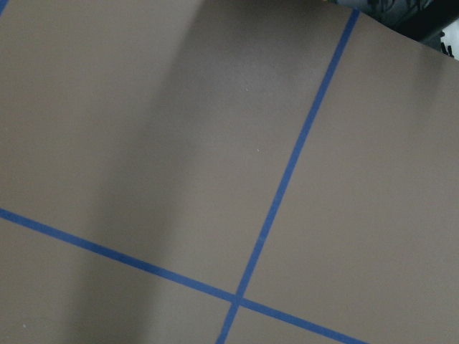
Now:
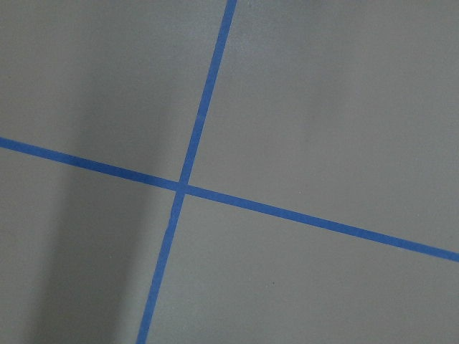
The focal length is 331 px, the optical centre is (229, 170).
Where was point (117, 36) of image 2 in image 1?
[200, 161]
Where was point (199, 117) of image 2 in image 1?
[260, 238]
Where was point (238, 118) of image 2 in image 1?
[293, 243]
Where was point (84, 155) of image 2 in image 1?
[156, 261]
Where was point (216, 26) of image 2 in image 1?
[285, 162]
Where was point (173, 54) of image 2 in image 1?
[245, 181]
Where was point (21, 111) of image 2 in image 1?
[108, 216]
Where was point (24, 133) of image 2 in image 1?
[107, 236]
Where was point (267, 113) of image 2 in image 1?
[319, 241]
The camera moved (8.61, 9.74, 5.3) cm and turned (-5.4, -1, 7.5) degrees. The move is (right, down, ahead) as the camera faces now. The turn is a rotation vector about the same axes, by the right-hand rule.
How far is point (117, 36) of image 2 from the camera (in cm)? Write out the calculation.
Match in image 1: (200, 161)
Lens distortion: small
With the camera's turn undone = (200, 161) rotated by (5.4, 1, -7.5) degrees = (203, 133)
Disparity in y = 133 − 36 = 97 px
Pixels from centre = 133 − 170 = -37 px
Depth = (focal length × move down − pixels from centre × move ahead) ÷ disparity = (331 × 9.74 − (-37) × 5.3) ÷ 97 = (3223.94 − (-196.1)) ÷ 97 = 3420.04 ÷ 97 = 35.3 cm
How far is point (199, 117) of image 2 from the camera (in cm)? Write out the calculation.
Match in image 1: (260, 238)
Lens distortion: small
With the camera's turn undone = (260, 238) rotated by (5.4, 1, -7.5) degrees = (272, 201)
Disparity in y = 201 − 117 = 84 px
Pixels from centre = 201 − 170 = 31 px
Depth = (focal length × move down − pixels from centre × move ahead) ÷ disparity = (331 × 9.74 − 31 × 5.3) ÷ 84 = (3223.94 − 164.3) ÷ 84 = 3059.64 ÷ 84 = 36.4 cm
